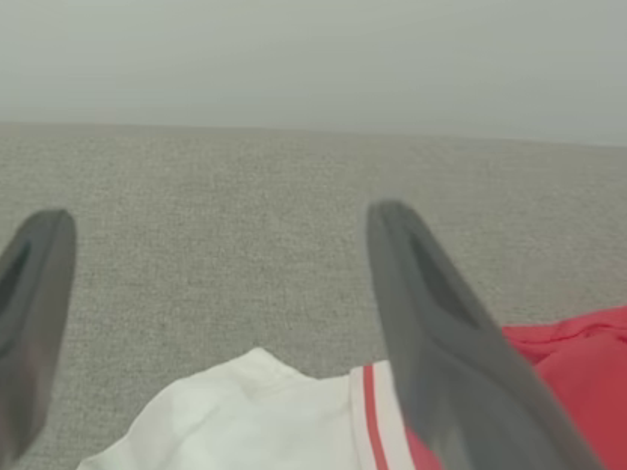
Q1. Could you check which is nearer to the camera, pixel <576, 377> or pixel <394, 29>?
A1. Pixel <576, 377>

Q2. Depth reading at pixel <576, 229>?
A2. ~16.3 inches

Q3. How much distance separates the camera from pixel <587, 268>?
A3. ~15.1 inches

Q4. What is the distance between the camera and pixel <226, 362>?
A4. ~11.9 inches

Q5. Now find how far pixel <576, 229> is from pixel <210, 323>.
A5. ~8.4 inches

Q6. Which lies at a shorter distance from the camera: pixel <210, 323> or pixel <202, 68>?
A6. Pixel <210, 323>

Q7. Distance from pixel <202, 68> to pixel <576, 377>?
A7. ~17.9 inches

